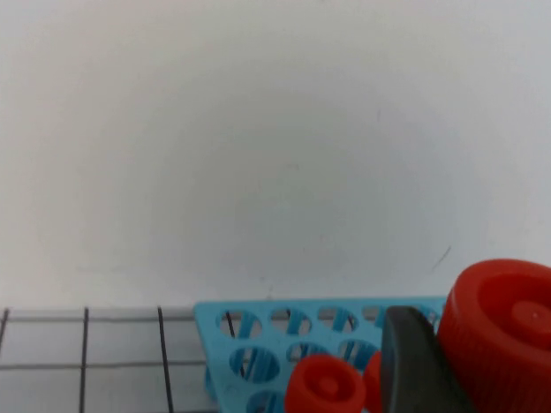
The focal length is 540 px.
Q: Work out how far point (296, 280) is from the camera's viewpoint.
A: ~0.432 m
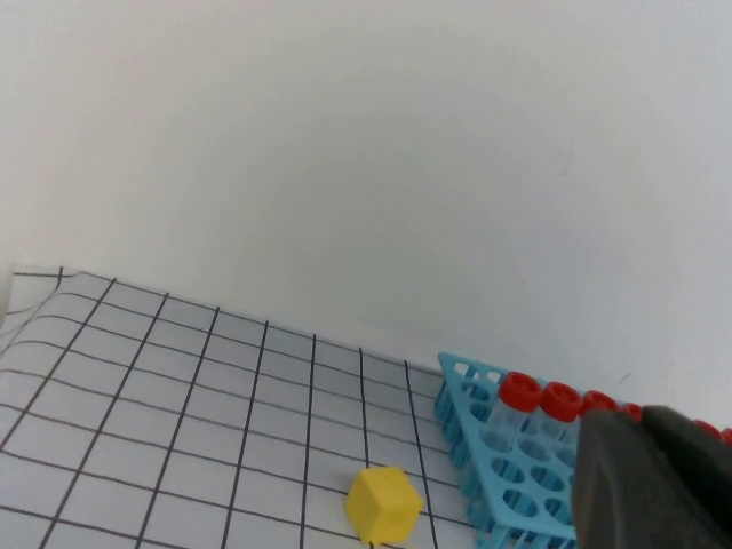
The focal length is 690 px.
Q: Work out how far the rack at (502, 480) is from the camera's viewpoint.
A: ~0.514 m
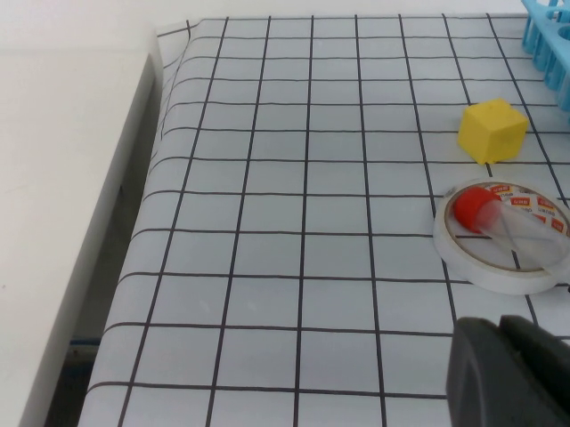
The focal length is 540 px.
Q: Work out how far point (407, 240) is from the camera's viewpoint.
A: ~0.402 m
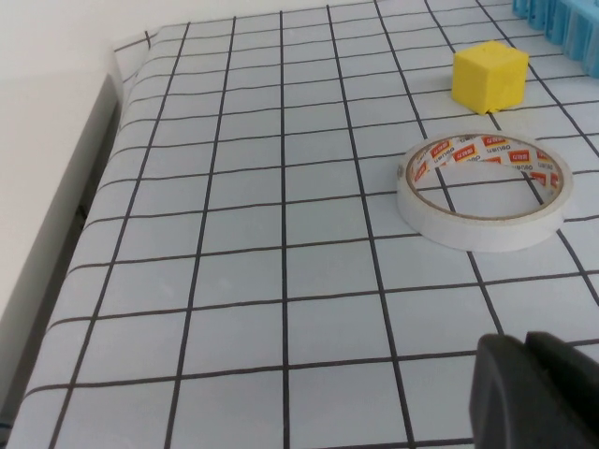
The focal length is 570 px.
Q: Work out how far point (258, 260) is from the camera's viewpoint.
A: ~0.323 m
